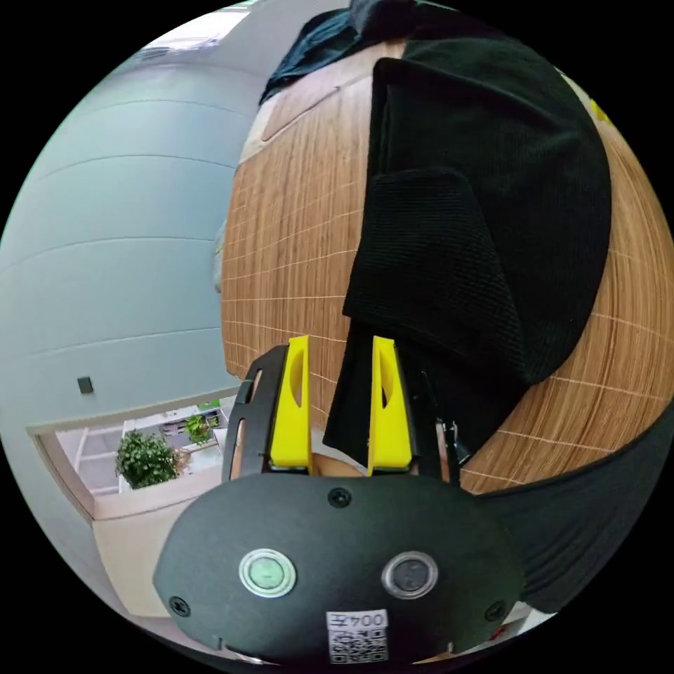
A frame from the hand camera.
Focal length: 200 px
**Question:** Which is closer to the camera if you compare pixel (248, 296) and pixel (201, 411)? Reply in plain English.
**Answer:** It looks like pixel (248, 296) is nearer.

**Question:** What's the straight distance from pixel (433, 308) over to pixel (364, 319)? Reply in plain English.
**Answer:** Best guess: 92 millimetres.

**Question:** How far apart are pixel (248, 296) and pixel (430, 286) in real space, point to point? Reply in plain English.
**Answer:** roughly 493 millimetres

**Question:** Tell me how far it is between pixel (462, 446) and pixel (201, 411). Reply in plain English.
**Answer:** Around 4276 millimetres.

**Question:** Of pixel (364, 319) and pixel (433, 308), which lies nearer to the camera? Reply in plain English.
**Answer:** That's pixel (433, 308).

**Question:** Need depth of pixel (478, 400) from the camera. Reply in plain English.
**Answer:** 184 millimetres.

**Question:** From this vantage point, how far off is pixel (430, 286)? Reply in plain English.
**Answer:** 207 millimetres, roughly.

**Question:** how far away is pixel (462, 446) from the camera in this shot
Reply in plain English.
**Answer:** It's about 196 millimetres away.

